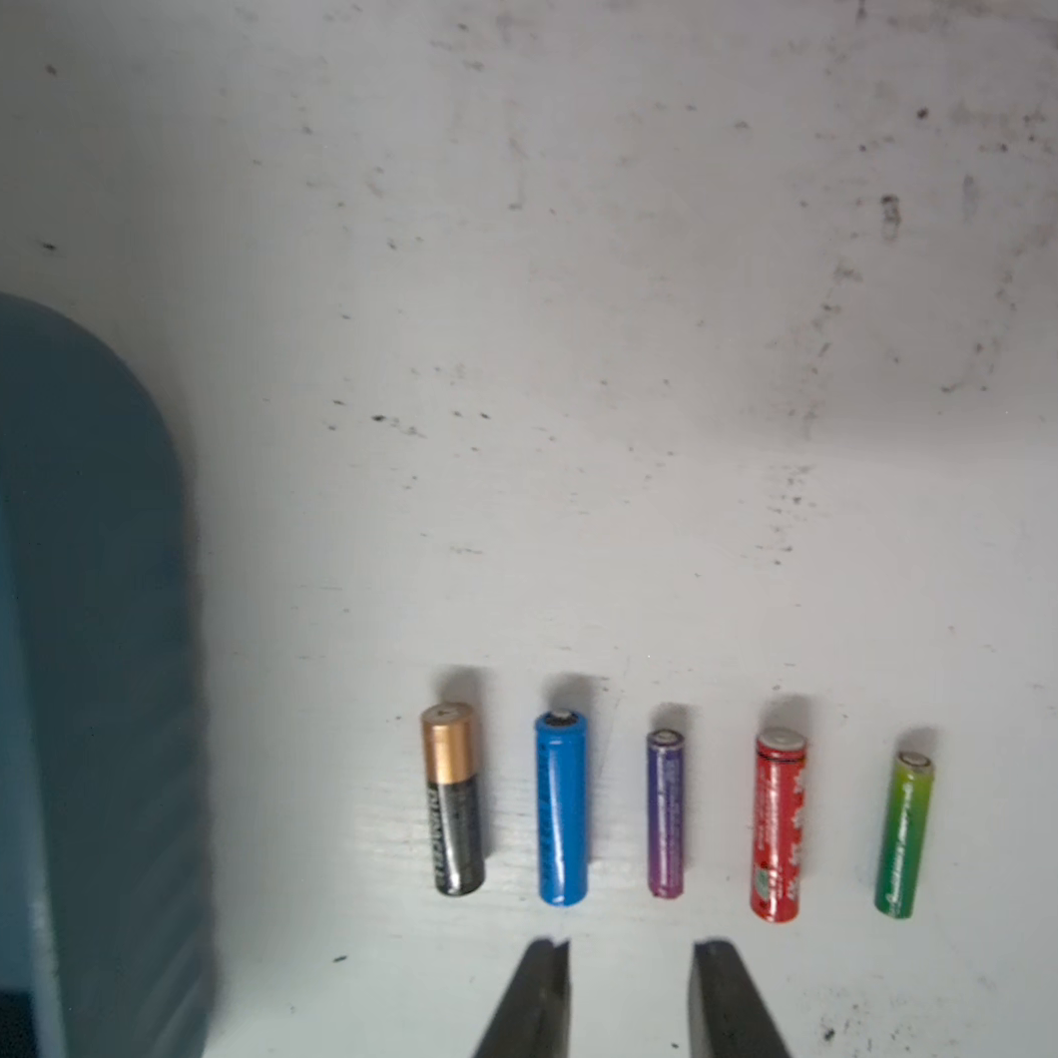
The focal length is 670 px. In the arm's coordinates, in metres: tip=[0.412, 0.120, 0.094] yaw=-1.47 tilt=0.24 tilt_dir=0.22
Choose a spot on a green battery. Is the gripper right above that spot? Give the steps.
Green battery: at (912, 780)
Going straight down, the gripper lands at: (622, 718)
Offset right in the image: about 0.076 m
Offset up in the image: about -0.011 m
Image right, in the arm's axes = (cos(yaw), sin(yaw)) = (cos(-1.47), sin(-1.47)) = (0.101, -0.995)
Image up, in the arm's axes = (-sin(yaw), cos(yaw)) = (0.995, 0.101)
Move = offset right * image right + offset up * image up = 0.076 * (0.101, -0.995) + (-0.011) * (0.995, 0.101) = (-0.003, -0.077) m
Target = tip + move = (0.412, 0.120) + (-0.003, -0.077) = (0.409, 0.043) m
Distance to move = sqrt((-0.003)^2 + (-0.077)^2) = 0.077 m
Lined up (within 0.02 m)? 0.077 >= 0.02, so no
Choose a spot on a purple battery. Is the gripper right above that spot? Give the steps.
Purple battery: at (666, 742)
Going straight down, the gripper lands at: (622, 718)
Offset right in the image: about 0.012 m
Offset up in the image: about -0.003 m
Image right, in the arm's axes = (cos(yaw), sin(yaw)) = (cos(-1.47), sin(-1.47)) = (0.101, -0.995)
Image up, in the arm's axes = (-sin(yaw), cos(yaw)) = (0.995, 0.101)
Move = offset right * image right + offset up * image up = 0.012 * (0.101, -0.995) + (-0.003) * (0.995, 0.101) = (-0.002, -0.012) m
Target = tip + move = (0.412, 0.120) + (-0.002, -0.012) = (0.410, 0.108) m
Distance to move = sqrt((-0.002)^2 + (-0.012)^2) = 0.012 m
Lined up (within 0.02 m)? 0.012 < 0.02, so yes
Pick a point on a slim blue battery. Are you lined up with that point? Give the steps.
Slim blue battery: at (560, 726)
Going straight down, the gripper lands at: (622, 718)
Offset right in the image: about -0.016 m
Offset up in the image: about 0.002 m
Image right, in the arm's axes = (cos(yaw), sin(yaw)) = (cos(-1.47), sin(-1.47)) = (0.101, -0.995)
Image up, in the arm's axes = (-sin(yaw), cos(yaw)) = (0.995, 0.101)
Move = offset right * image right + offset up * image up = -0.016 * (0.101, -0.995) + 0.002 * (0.995, 0.101) = (0.000, 0.016) m
Target = tip + move = (0.412, 0.120) + (0.000, 0.016) = (0.412, 0.136) m
Distance to move = sqrt(0.000^2 + 0.016^2) = 0.016 m
Lined up (within 0.02 m)? 0.016 < 0.02, so yes
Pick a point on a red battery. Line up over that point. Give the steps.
Red battery: at (780, 746)
Going straight down, the gripper lands at: (622, 718)
Offset right in the image: about 0.041 m
Offset up in the image: about -0.002 m
Image right, in the arm's axes = (cos(yaw), sin(yaw)) = (cos(-1.47), sin(-1.47)) = (0.101, -0.995)
Image up, in the arm's axes = (-sin(yaw), cos(yaw)) = (0.995, 0.101)
Move = offset right * image right + offset up * image up = 0.041 * (0.101, -0.995) + (-0.002) * (0.995, 0.101) = (0.002, -0.041) m
Target = tip + move = (0.412, 0.120) + (0.002, -0.041) = (0.414, 0.079) m
Distance to move = sqrt(0.002^2 + (-0.041)^2) = 0.041 m
Lined up to begin with (within 0.02 m)? 0.041 >= 0.02, so no
